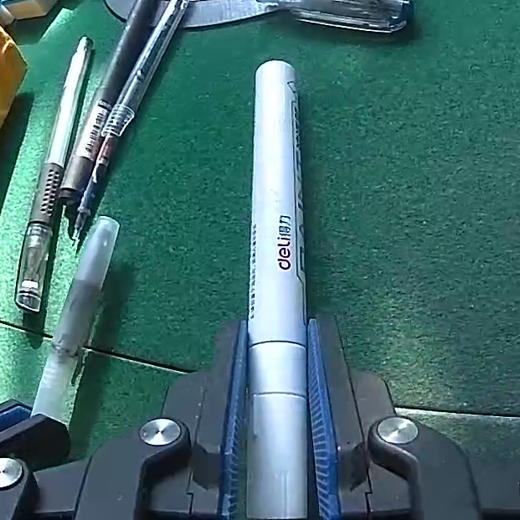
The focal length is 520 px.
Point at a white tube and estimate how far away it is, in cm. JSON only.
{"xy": [276, 296], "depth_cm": 12.6}
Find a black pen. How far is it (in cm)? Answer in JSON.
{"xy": [132, 38], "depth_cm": 22.9}
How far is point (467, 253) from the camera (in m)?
0.134
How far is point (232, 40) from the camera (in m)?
0.212
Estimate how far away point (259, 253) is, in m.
0.136
